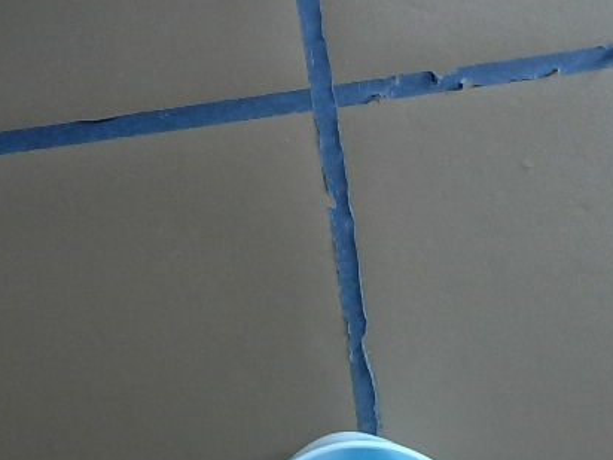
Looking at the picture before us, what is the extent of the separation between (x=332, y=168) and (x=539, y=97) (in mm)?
93

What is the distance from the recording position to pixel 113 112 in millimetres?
294

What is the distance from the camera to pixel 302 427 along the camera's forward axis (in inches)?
10.86

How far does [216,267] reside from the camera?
28.5cm

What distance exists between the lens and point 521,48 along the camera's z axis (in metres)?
0.30

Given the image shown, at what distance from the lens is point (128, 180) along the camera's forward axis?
11.40 inches

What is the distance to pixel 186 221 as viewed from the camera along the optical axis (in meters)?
0.29

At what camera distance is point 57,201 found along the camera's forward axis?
0.29m

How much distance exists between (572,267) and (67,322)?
0.21 meters

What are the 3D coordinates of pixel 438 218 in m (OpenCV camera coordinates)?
(0.055, -0.005, 0.287)

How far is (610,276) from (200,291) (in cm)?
16.9

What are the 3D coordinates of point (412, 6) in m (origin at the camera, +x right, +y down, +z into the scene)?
(0.046, -0.096, 0.299)

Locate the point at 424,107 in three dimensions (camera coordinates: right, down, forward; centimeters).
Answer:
(5.0, -5.2, 29.3)

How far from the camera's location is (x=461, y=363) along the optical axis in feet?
0.92

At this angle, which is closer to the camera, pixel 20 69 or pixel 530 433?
pixel 530 433

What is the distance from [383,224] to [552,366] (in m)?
0.09

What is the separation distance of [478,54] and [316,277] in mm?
118

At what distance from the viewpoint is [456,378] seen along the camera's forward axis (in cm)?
27.9

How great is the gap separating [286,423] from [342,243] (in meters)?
0.08
